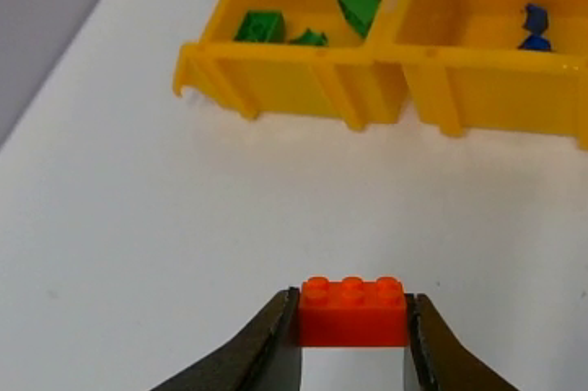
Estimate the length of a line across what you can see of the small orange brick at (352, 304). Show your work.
Actual size ≈ 1.6 cm
Endpoints: (352, 277), (352, 346)
Size in the image = 346 - 277 = 69 px
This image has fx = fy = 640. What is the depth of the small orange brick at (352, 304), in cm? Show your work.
Distance from the camera = focal length · actual size / size in the image = 640 · 1.6 / 69 = 14.8 cm
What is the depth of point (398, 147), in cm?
43.2
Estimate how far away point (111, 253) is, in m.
0.46
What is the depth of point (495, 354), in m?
0.35
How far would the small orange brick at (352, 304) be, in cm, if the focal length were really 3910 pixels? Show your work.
Distance from the camera = focal length · actual size / size in the image = 3910 · 1.6 / 69 = 90.7 cm
